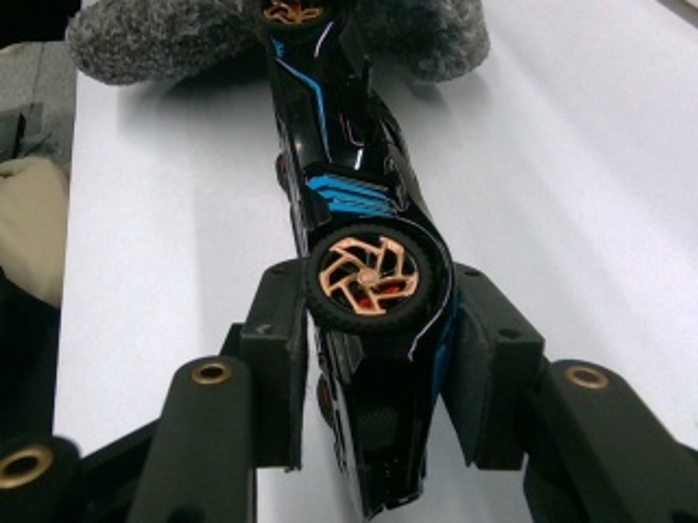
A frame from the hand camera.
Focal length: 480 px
1. Depth of the spot at 587,284 from the viewer, in cm? Format: JSON
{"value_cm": 15.5}
2. Depth of the spot at 116,341 from the viewer, in cm? Format: JSON
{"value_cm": 14.9}
3. Depth of the spot at 107,327 from the viewer, in cm? Format: JSON
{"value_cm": 15.1}
4. Depth of the spot at 136,79 from the viewer, in cm? Format: JSON
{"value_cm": 19.2}
